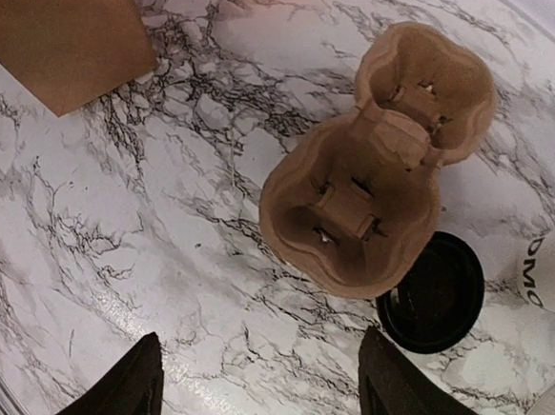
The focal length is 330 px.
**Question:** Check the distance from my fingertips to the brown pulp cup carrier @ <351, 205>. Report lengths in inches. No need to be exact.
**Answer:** approx. 6in

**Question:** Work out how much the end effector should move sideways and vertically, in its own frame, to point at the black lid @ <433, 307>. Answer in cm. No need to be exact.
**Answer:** right: 14cm, down: 9cm

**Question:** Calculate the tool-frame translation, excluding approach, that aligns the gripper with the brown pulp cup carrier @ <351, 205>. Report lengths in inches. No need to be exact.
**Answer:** right: 3in, down: 1in

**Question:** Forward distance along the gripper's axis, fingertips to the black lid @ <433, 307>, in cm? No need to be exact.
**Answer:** approx. 9cm

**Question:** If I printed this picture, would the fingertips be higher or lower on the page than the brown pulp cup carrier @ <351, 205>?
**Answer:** lower

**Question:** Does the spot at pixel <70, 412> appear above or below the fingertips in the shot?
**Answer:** below

